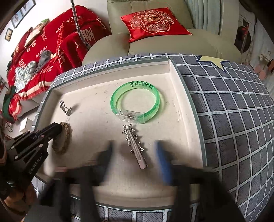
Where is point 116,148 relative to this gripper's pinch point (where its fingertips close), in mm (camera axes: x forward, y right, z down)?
(7, -24, 7)

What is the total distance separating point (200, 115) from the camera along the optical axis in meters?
0.138

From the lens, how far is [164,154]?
9.7cm

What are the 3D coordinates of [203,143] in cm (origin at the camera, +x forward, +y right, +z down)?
(9.1, 7.2, 2.9)

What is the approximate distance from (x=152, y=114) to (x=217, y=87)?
15.1cm

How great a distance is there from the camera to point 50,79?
674mm

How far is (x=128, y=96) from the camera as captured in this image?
0.174m

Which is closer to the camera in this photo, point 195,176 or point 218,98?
point 195,176

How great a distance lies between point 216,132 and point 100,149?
0.171 meters

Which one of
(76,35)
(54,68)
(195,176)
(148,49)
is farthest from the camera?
(54,68)

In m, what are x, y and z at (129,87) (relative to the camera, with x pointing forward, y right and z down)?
(0.176, -0.008, -0.049)

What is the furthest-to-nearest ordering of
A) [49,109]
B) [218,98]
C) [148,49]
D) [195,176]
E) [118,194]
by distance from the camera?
1. [148,49]
2. [49,109]
3. [218,98]
4. [118,194]
5. [195,176]

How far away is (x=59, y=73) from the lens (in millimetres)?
656

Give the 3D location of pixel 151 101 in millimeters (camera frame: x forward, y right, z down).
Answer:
(162, 27, -24)

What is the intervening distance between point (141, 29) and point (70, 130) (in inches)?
26.25

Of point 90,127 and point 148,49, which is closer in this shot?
point 90,127

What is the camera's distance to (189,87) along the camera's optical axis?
0.542 ft

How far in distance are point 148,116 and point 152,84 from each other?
71mm

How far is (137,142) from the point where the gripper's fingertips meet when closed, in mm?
8

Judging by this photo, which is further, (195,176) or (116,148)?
(116,148)

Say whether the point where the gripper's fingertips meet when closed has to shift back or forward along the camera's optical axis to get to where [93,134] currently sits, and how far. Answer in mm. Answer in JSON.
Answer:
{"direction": "forward", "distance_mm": 24}

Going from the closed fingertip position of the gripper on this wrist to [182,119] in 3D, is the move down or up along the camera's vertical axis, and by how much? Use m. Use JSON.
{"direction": "up", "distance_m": 0.032}

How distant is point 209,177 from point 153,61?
18.5 cm

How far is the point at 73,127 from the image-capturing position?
0.167 meters

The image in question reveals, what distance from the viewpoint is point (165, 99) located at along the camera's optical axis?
16.0cm

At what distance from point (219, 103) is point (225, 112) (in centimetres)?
1.9

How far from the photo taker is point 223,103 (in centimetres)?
13.6
